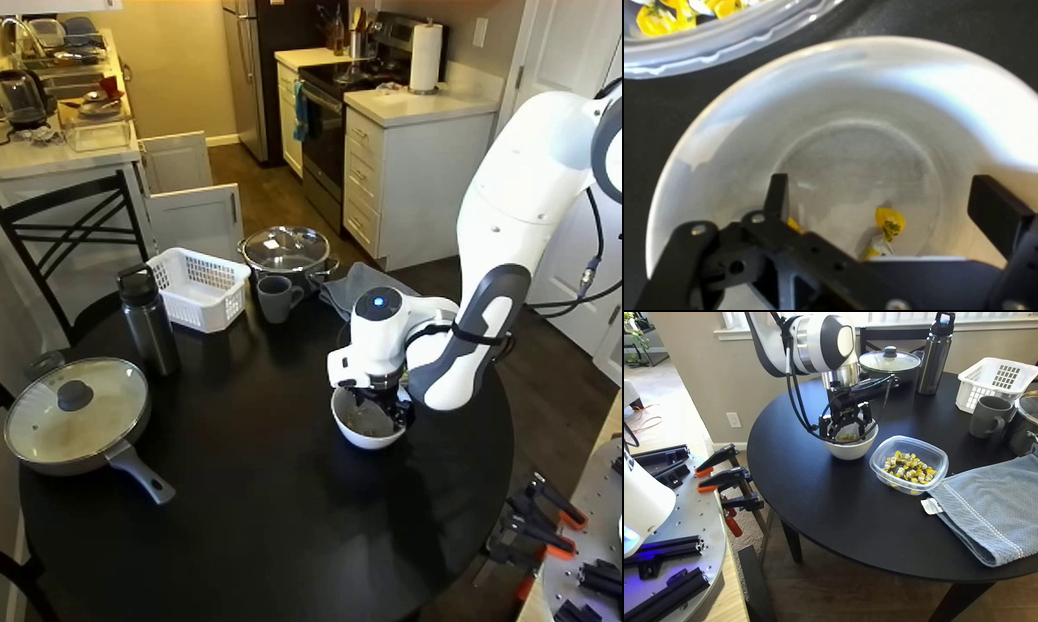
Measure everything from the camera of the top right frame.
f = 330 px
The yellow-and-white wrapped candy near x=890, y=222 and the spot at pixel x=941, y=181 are 3.7 centimetres apart.
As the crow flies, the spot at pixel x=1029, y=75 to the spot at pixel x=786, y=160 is 14.2 centimetres.
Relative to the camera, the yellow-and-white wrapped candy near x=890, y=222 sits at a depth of 18.7 centimetres.
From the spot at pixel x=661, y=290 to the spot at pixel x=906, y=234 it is 14.1 centimetres.
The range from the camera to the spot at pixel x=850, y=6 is 18.1 centimetres.
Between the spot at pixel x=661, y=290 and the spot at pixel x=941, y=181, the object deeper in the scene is the spot at pixel x=941, y=181.
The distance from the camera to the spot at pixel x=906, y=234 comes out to 19.3 centimetres.
